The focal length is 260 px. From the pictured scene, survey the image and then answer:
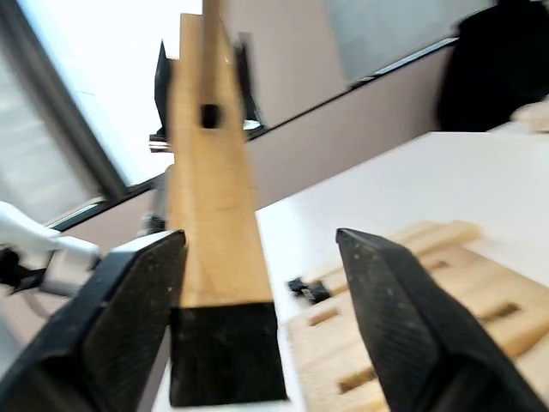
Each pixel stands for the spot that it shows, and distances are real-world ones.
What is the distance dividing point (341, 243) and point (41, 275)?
0.345m

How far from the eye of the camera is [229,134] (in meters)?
0.137

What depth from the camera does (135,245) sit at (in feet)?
0.255

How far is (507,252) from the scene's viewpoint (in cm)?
30.0

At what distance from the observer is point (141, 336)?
0.070 m

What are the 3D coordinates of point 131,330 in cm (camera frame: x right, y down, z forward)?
(-3.5, 2.8, 6.6)

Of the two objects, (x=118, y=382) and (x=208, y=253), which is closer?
(x=118, y=382)

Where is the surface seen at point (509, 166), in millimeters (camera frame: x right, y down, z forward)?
(425, -95, 456)

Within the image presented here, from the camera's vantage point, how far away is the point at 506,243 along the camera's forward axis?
0.314 meters

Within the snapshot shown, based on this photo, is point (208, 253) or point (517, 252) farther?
point (517, 252)

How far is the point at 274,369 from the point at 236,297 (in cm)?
2.8

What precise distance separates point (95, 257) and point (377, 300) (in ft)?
1.176

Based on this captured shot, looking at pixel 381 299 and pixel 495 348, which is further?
pixel 381 299

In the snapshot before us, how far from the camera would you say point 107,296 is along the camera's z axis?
61 millimetres

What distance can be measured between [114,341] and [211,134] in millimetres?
105

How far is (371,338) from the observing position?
0.077 meters

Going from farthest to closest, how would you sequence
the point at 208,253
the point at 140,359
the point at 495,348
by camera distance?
the point at 208,253, the point at 140,359, the point at 495,348

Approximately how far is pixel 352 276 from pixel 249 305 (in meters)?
0.039

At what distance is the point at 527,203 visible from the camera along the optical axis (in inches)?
14.02

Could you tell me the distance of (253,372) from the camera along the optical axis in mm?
88

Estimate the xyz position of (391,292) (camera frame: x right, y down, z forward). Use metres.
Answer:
(0.031, 0.018, 0.066)

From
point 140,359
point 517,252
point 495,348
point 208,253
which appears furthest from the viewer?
point 517,252
